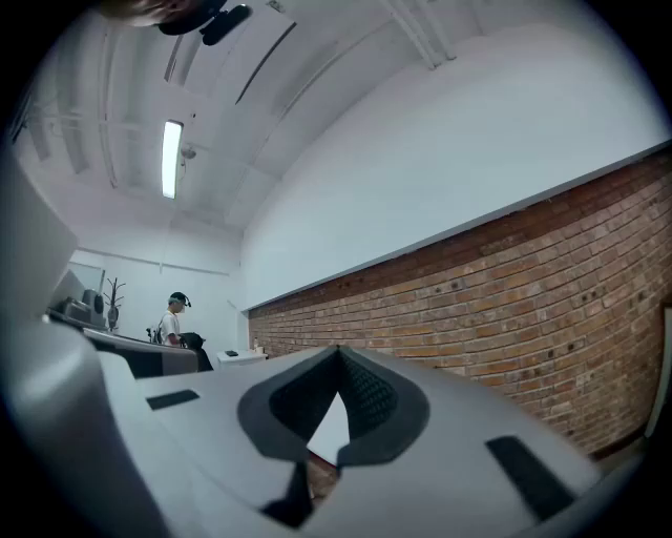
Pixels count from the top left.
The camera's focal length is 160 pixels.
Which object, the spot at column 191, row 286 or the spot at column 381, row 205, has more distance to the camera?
spot at column 191, row 286
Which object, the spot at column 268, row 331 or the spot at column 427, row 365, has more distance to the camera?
spot at column 268, row 331
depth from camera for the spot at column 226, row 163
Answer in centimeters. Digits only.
178
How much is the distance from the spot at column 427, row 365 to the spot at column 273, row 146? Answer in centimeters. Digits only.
264
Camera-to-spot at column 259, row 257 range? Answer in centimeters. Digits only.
210
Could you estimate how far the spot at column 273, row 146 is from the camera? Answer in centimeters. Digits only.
168
